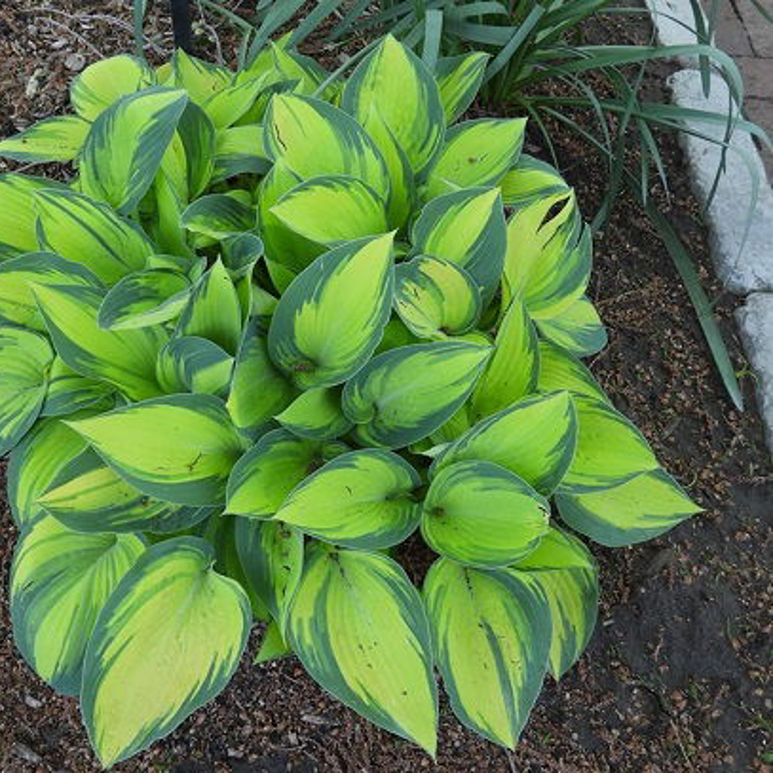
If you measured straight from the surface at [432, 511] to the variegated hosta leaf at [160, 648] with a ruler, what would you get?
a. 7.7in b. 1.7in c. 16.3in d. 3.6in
a
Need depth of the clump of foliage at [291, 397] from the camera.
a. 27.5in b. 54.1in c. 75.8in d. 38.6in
d
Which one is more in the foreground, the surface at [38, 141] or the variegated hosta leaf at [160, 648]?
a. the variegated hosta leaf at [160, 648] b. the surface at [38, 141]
a
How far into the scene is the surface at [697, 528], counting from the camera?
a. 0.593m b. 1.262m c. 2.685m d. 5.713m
b
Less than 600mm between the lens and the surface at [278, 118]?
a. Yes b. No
b
